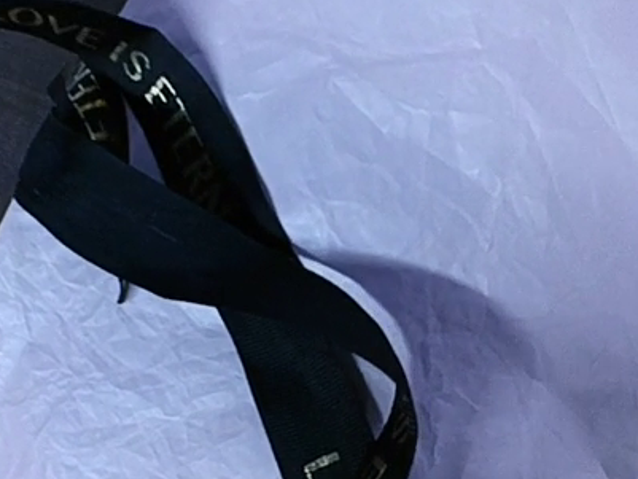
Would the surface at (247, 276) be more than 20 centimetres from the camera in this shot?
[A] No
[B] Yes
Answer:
[A]
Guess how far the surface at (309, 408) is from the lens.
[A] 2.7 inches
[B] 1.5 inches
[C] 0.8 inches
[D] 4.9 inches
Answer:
[D]
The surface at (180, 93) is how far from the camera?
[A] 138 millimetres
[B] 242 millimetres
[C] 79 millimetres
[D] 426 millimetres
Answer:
[A]
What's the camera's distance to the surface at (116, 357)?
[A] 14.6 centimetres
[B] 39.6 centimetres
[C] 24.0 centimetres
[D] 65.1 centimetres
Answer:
[A]
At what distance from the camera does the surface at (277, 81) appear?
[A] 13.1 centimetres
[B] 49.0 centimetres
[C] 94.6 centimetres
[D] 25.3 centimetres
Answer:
[A]
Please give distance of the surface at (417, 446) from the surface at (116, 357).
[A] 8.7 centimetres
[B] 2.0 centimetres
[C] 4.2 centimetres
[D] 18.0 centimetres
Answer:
[A]
